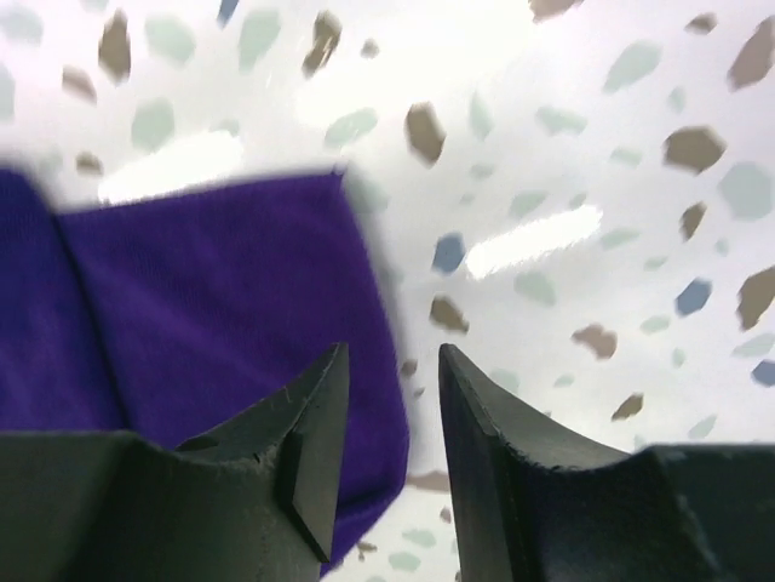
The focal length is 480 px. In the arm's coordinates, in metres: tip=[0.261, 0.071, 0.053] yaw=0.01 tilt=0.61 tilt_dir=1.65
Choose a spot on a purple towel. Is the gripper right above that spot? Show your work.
Purple towel: at (222, 287)
Spot straight below the gripper: (399, 310)
Gap right in the picture ~ -0.072 m
Gap up in the picture ~ 0.010 m
Picture right, in the arm's axes = (cos(yaw), sin(yaw)) = (cos(0.01), sin(0.01)) = (1.000, 0.010)
Picture up, in the arm's axes = (-sin(yaw), cos(yaw)) = (-0.010, 1.000)
Move = gap right * picture right + gap up * picture up = -0.072 * (1.000, 0.010) + 0.010 * (-0.010, 1.000) = (-0.072, 0.009) m
New position = tip + move = (0.261, 0.071) + (-0.072, 0.009) = (0.189, 0.080) m
Distance to move = sqrt((-0.072)**2 + 0.009**2) = 0.073 m
Lined up (within 0.02 m)? 0.073 >= 0.02, so no
